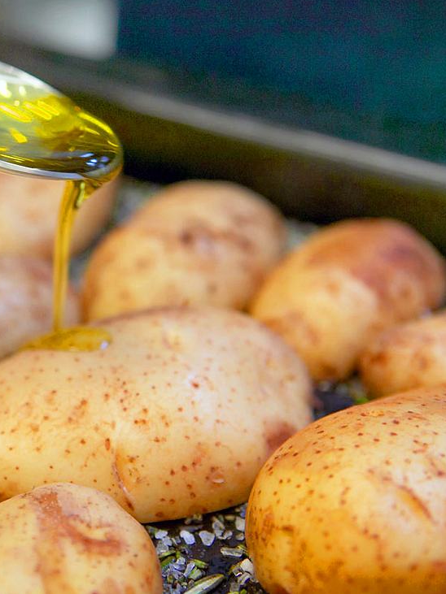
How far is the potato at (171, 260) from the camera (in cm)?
40.9
